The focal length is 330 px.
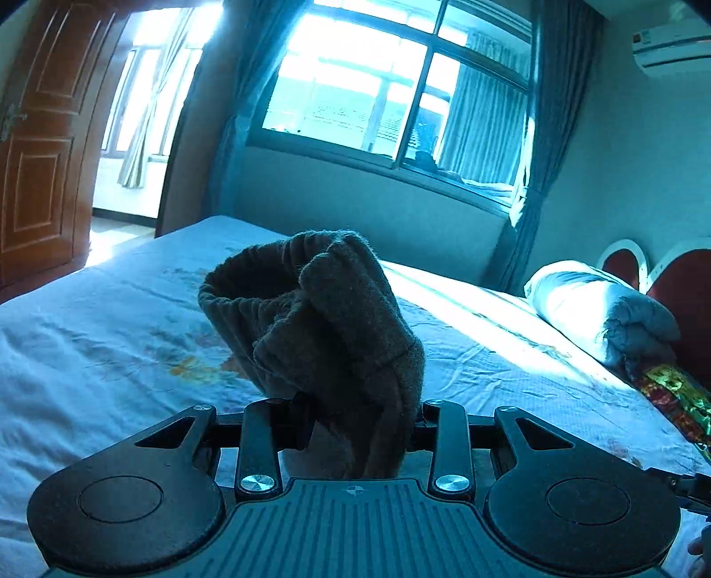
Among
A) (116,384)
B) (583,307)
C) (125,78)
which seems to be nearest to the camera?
(116,384)

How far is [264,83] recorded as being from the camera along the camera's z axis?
1.352 m

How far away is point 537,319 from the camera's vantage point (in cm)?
113.2

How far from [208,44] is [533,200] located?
205.3 centimetres

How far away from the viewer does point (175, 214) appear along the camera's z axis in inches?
61.59

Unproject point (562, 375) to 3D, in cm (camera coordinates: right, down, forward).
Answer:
(47.1, 15.1, 64.2)

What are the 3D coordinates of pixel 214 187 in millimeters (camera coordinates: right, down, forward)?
(-678, -582, 1423)

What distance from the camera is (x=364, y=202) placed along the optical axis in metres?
1.673

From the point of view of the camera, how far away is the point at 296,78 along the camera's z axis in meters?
1.564

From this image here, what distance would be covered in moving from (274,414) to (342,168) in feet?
5.551

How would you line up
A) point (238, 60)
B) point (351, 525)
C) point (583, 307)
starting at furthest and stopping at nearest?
point (238, 60) > point (583, 307) > point (351, 525)

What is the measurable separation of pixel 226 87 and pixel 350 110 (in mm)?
735

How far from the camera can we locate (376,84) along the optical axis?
5.384 feet

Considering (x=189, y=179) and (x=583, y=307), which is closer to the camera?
(x=583, y=307)

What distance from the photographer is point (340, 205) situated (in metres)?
1.658

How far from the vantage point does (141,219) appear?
9.081 ft

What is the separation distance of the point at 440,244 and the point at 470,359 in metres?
1.302

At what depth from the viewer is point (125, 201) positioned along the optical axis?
2730 millimetres

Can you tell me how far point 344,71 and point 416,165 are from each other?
72.3 cm

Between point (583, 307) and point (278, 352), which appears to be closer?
point (278, 352)

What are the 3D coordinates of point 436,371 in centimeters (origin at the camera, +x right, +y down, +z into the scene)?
(13.0, 10.1, 51.8)

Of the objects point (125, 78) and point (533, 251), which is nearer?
point (533, 251)

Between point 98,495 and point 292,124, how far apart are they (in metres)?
2.003
